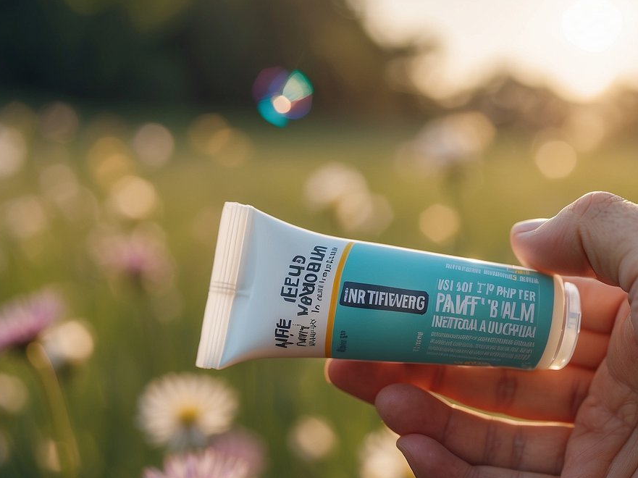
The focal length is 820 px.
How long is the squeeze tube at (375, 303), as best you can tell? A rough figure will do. 10 cm
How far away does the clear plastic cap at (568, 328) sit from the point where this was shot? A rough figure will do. 24 cm
